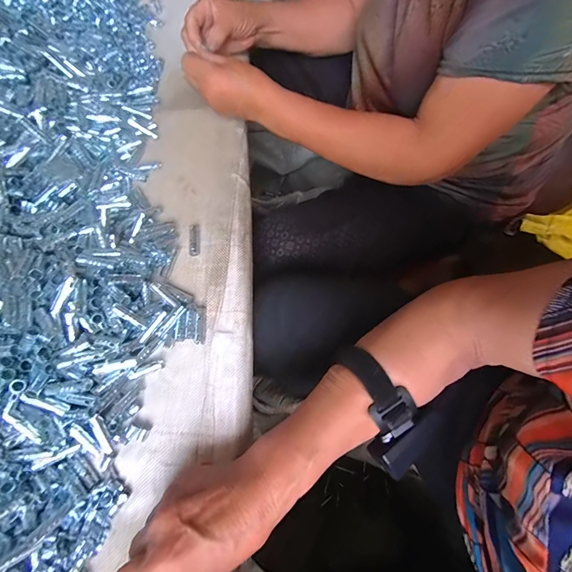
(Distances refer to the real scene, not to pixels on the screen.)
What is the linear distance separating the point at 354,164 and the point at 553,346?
11.71 inches

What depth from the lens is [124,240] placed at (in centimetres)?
39.8

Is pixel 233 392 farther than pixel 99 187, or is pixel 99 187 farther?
pixel 99 187

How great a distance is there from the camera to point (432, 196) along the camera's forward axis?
1.694ft

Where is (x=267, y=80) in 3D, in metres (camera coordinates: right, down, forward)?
(-0.023, -0.254, 0.409)

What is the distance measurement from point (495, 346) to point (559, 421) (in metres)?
0.060

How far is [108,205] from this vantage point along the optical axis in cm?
40.5

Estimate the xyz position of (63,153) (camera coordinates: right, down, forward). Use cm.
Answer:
(-28.3, -16.9, 42.2)

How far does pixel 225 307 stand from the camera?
0.366m

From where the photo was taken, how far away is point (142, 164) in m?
0.453

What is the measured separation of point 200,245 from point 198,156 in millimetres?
147

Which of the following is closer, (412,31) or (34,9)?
(412,31)

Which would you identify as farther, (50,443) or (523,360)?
(50,443)

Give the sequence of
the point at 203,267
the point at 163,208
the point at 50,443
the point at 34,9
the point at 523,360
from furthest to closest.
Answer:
the point at 34,9, the point at 163,208, the point at 203,267, the point at 50,443, the point at 523,360

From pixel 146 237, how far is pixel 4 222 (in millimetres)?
155

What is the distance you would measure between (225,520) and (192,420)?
107 mm

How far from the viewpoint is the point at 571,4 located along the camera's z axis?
10.80 inches

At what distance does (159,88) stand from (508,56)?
46.8 centimetres

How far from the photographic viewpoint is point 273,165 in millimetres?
745

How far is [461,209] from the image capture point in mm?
527

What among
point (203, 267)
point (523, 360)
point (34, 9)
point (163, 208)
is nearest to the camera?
point (523, 360)

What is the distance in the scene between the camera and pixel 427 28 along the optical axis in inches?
15.16

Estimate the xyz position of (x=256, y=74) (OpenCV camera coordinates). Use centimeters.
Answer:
(-3.6, -25.8, 40.4)
